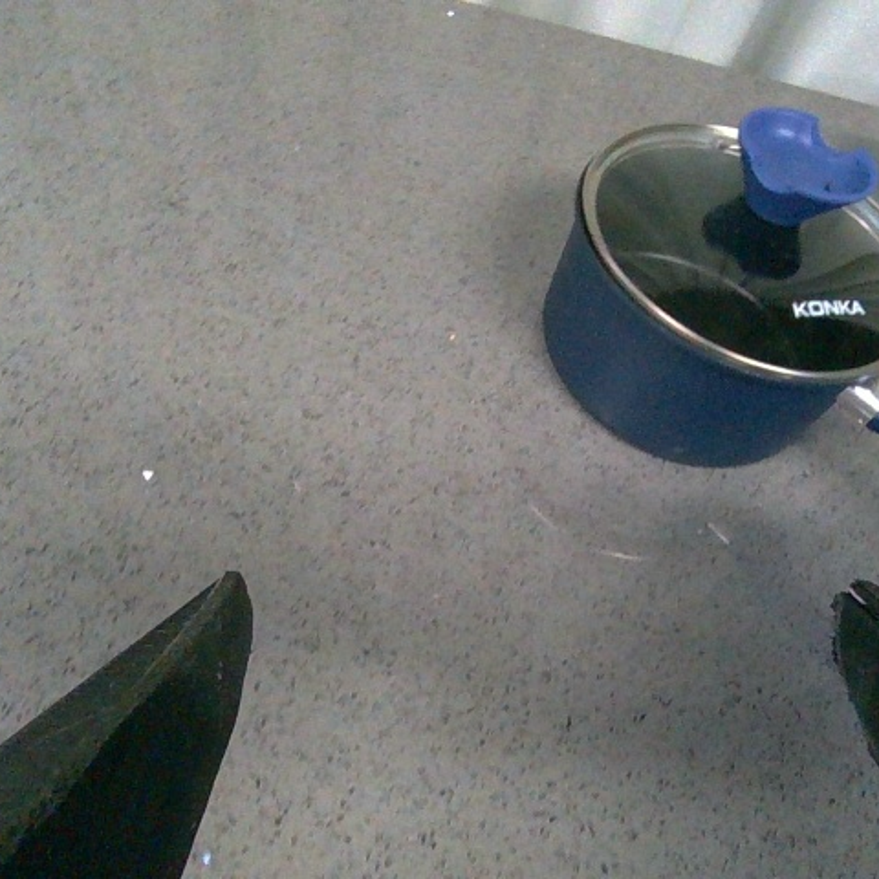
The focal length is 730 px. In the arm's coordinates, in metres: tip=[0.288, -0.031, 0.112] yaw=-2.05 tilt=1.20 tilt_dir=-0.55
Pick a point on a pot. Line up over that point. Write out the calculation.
Pot: pixel (693, 356)
Spot straight below the gripper: (373, 849)
Gap right in the picture ~ 0.103 m
Gap up in the picture ~ 0.168 m
Picture right, in the arm's axes = (cos(yaw), sin(yaw)) = (cos(-2.05), sin(-2.05)) = (-0.461, -0.887)
Picture up, in the arm's axes = (-sin(yaw), cos(yaw)) = (0.887, -0.461)
Move = gap right * picture right + gap up * picture up = 0.103 * (-0.461, -0.887) + 0.168 * (0.887, -0.461) = (0.102, -0.169) m
Target = tip + move = (0.288, -0.031) + (0.102, -0.169) = (0.390, -0.200) m
Length of the move = sqrt(0.102**2 + (-0.169)**2) = 0.197 m
Already lined up (within 0.02 m)? 0.197 >= 0.02, so no
